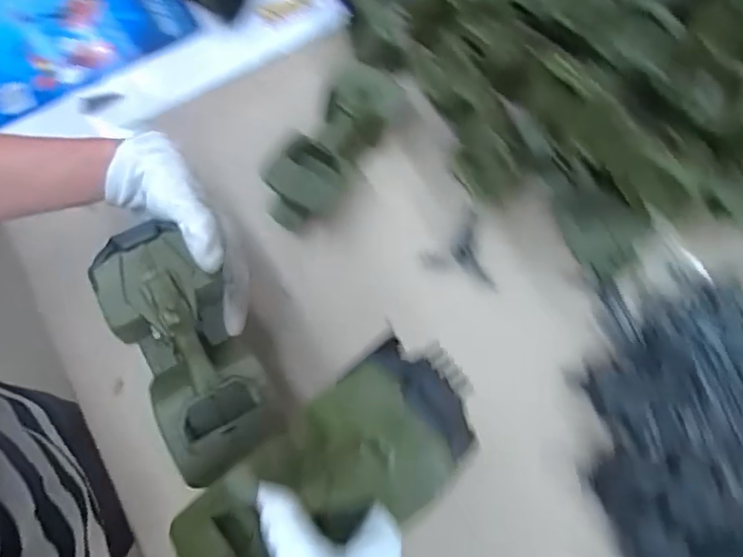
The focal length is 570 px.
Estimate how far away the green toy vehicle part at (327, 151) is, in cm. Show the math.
Opposite edges: (391, 75), (276, 221)
Real size ≈ 19.2 cm
Apparent size = √((391 - 276)² + (221 - 75)²) = 186 px
Distance = focal length × real size / apparent size = 570 × 19.2 / 186 = 58.8 cm
